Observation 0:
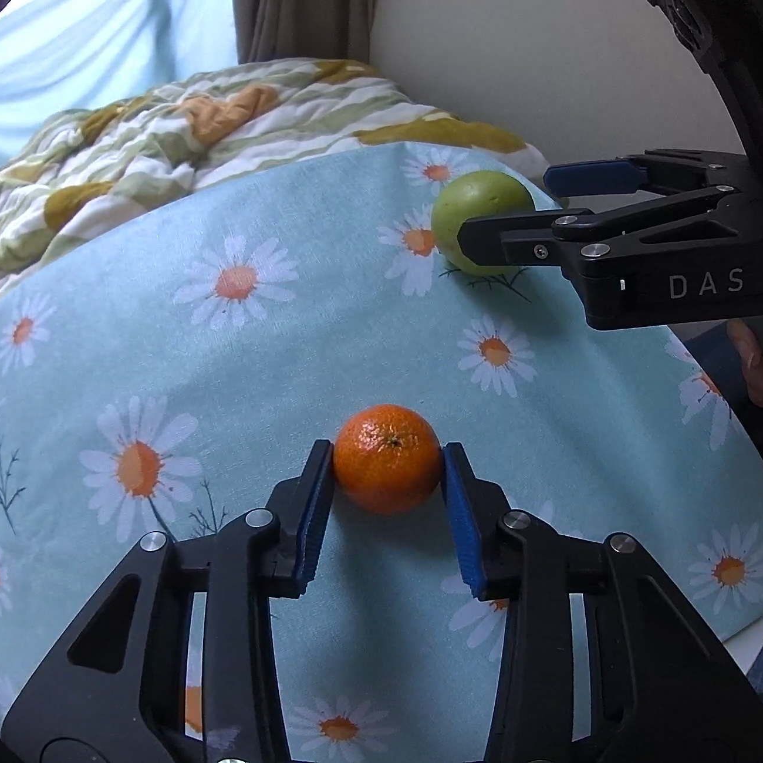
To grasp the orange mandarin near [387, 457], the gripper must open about 34 mm.
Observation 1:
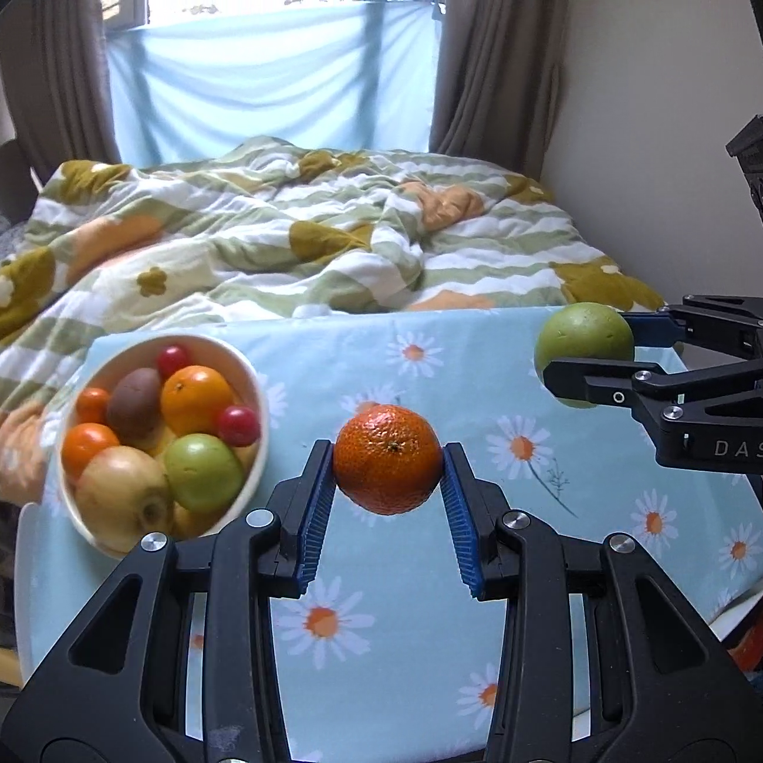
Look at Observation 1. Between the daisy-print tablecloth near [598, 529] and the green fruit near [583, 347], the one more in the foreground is the green fruit.
